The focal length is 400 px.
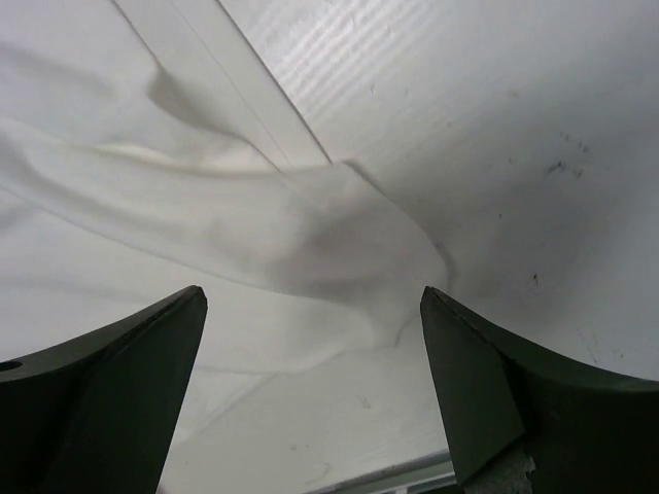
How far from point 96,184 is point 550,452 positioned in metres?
0.257

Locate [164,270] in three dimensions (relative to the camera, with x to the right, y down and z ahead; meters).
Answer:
(-0.105, 0.011, 0.255)

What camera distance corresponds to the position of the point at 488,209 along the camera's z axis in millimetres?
191

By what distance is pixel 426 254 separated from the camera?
20.8cm

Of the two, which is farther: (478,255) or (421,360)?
(421,360)

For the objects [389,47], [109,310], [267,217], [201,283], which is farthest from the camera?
[109,310]

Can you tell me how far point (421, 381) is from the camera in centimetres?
24.3

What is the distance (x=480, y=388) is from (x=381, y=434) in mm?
199

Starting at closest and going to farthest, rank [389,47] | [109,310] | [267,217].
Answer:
1. [389,47]
2. [267,217]
3. [109,310]

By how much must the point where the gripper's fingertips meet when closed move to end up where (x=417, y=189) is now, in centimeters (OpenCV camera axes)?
(4.9, -4.7, 4.6)

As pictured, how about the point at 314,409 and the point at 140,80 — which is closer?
the point at 140,80

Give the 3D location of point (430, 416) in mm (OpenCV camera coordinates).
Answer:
(64, 103, 253)

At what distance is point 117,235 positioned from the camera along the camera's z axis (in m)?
0.251

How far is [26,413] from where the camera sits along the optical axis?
0.203 feet

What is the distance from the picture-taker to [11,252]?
0.280 m

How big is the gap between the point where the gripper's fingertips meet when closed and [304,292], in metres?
0.088

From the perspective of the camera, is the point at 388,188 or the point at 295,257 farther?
the point at 295,257

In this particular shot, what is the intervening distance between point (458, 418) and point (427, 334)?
38 millimetres

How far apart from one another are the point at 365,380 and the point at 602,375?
19.0 cm

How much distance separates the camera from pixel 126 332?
9.6cm

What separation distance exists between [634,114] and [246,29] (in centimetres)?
17.0

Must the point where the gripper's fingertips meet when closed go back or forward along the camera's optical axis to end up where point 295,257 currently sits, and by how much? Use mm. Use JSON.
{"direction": "forward", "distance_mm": 79}

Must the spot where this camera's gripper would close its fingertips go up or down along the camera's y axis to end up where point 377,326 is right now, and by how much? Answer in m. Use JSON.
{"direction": "down", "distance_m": 0.026}

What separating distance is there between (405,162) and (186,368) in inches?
5.13

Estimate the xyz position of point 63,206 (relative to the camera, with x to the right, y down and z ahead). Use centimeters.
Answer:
(-16.8, -3.0, 25.2)

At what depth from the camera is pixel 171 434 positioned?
0.385ft

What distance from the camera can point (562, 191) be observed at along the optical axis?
0.591 ft
